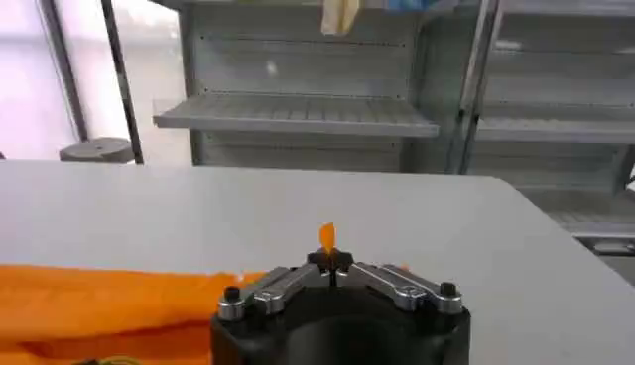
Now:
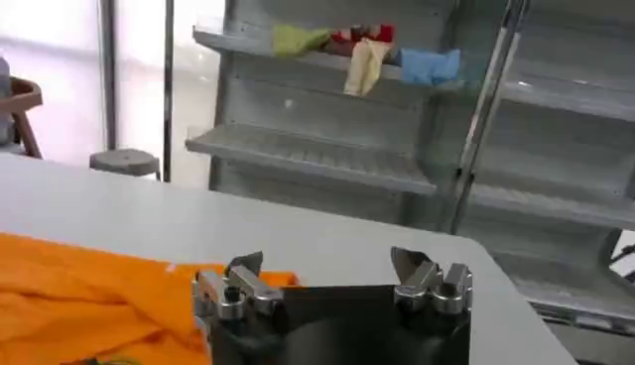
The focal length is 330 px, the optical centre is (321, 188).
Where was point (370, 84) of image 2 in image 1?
[350, 18]
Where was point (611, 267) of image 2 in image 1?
[629, 187]
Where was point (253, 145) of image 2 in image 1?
[231, 111]
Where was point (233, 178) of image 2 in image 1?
[219, 150]
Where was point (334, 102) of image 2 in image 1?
[315, 51]
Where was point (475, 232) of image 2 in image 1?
[486, 170]
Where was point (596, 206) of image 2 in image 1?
[615, 123]
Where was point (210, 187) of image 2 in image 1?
[194, 163]
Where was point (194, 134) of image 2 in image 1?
[164, 108]
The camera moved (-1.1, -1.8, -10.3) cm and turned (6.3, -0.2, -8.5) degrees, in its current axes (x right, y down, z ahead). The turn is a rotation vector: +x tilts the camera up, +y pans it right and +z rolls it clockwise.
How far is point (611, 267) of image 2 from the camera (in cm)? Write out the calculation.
In image 1: (629, 187)
Lens distortion: small
With the camera's turn undone = (629, 187) rotated by (-6.3, 0.2, 8.5) degrees = (629, 270)
Disparity in x = 629 - 611 = 18 px
Pixels from centre = 629 - 321 = 308 px
Depth = (focal length * move right - pixels from centre * move ahead) / disparity = (330 * (-1.1) - 308 * (-10.3)) / 18 = (-363 - (-3172.4)) / 18 = 2809.4 / 18 = 156.1 cm
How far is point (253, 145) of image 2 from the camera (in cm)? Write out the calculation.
In image 1: (231, 111)
Lens distortion: small
With the camera's turn undone = (231, 111) rotated by (-6.3, 0.2, 8.5) degrees = (244, 136)
Disparity in x = 244 - 253 = -9 px, too small to triangulate
Depth ~ 125.1 cm
